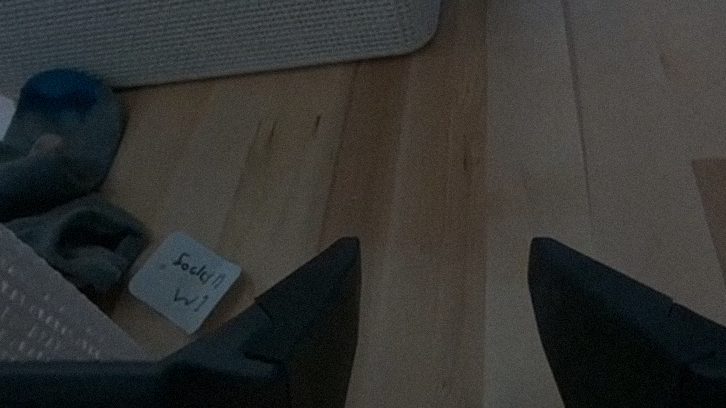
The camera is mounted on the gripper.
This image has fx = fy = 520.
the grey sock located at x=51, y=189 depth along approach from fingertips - 6 in
